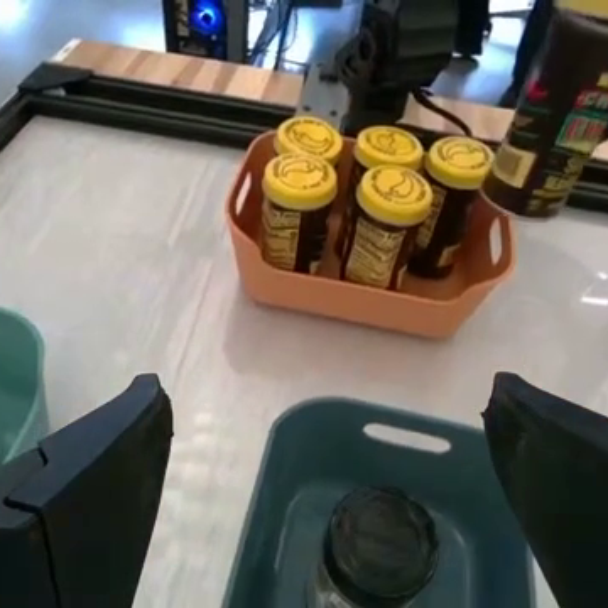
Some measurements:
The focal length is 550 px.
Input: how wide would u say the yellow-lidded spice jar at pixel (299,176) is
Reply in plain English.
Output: 0.045 metres wide.
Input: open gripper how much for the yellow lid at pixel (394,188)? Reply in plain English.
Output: Around 0.047 metres, I'd say.
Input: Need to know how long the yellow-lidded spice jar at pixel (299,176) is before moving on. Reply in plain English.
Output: About 0.082 metres.
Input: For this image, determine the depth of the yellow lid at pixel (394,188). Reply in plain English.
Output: Approximately 0.362 metres.
